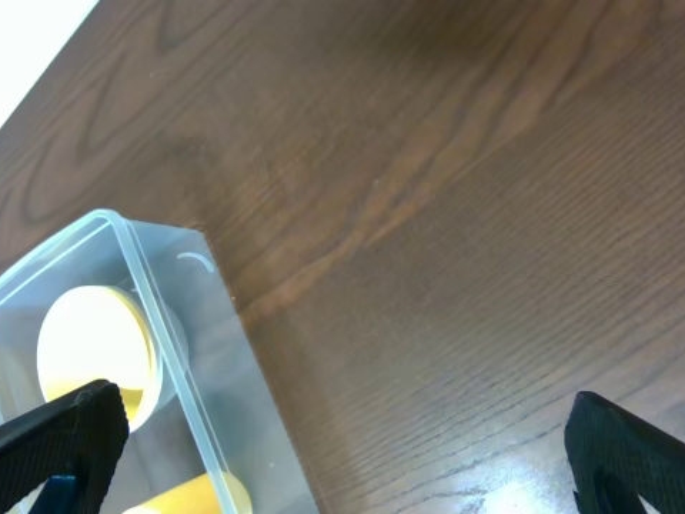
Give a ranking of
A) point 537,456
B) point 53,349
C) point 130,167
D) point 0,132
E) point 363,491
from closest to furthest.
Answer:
point 537,456 → point 363,491 → point 53,349 → point 130,167 → point 0,132

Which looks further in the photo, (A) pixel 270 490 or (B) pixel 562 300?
(A) pixel 270 490

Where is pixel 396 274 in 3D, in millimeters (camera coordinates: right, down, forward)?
(38, 13, 327)

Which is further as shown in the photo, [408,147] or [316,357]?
[316,357]

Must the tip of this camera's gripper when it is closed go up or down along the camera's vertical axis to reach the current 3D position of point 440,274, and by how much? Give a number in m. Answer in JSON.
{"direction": "up", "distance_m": 0.022}

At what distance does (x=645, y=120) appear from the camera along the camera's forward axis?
267 millimetres

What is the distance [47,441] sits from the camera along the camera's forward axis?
0.248 ft

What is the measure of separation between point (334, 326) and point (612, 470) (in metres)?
0.272

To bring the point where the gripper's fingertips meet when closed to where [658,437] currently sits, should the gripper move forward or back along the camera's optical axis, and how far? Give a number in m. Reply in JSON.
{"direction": "back", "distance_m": 0.024}

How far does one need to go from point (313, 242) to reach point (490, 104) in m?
0.156

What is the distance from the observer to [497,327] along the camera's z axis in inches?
11.83

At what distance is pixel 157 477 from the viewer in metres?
0.414

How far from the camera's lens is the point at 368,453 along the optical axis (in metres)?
0.336

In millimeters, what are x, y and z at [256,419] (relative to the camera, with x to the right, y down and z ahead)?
(-70, 130, 373)

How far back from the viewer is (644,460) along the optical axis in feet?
0.231

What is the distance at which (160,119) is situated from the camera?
0.410m

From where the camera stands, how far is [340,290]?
1.127ft

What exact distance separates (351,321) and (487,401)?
107 millimetres

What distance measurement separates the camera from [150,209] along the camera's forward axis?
0.415 metres

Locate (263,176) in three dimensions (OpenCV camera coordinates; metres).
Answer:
(-0.063, -0.064, 0.369)

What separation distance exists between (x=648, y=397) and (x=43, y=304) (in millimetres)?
439

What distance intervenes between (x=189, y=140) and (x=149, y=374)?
197 millimetres

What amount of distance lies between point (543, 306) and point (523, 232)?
0.158 ft

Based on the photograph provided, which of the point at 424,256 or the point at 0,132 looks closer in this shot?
the point at 424,256

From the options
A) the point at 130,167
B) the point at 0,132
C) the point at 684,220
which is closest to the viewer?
the point at 684,220

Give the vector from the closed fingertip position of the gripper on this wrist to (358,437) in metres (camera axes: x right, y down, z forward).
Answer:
(0.013, 0.098, 0.244)

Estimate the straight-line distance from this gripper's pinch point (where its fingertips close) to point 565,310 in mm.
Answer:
234
